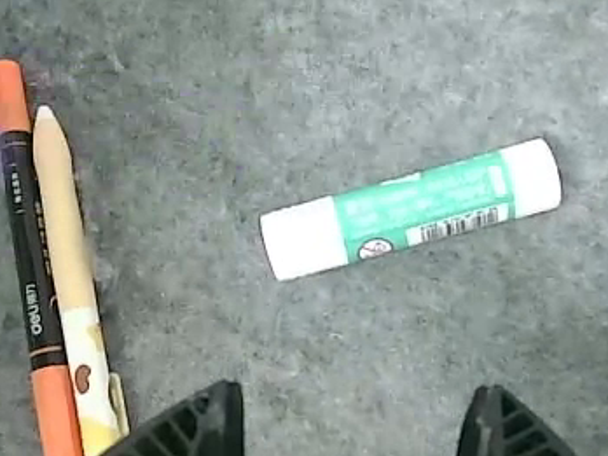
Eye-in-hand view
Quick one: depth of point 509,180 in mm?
219 mm
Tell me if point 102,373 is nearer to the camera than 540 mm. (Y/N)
Y
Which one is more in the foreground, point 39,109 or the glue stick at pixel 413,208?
the glue stick at pixel 413,208
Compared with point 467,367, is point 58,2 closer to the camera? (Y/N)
N
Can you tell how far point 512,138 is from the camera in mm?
239 mm
